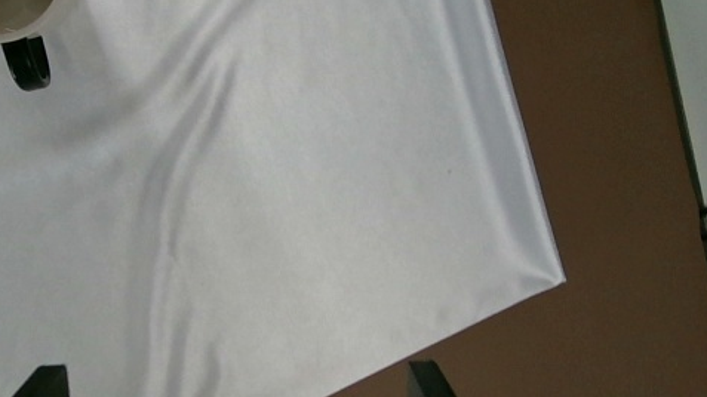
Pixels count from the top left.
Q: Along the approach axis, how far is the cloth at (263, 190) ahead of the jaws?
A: 0.315 m
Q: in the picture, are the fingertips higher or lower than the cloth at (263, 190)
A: lower
